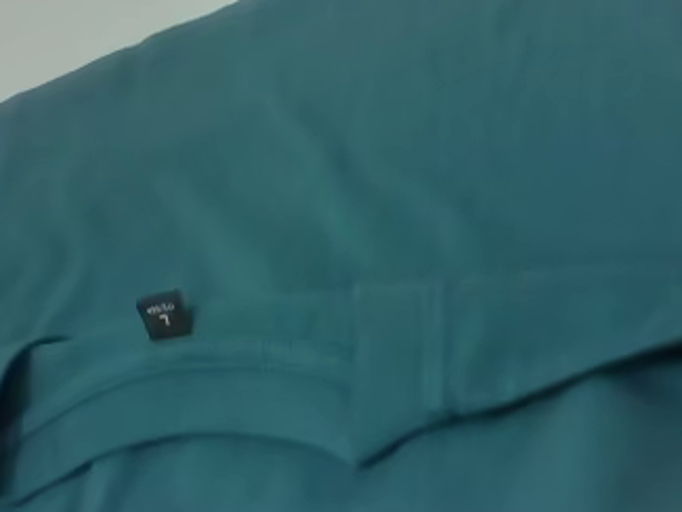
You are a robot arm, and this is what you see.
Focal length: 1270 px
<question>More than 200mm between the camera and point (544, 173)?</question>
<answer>yes</answer>
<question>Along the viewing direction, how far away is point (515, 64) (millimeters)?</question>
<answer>439mm</answer>
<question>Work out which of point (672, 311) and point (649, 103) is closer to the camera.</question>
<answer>point (672, 311)</answer>
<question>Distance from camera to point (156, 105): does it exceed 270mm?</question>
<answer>yes</answer>
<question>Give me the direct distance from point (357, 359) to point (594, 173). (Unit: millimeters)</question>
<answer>89mm</answer>
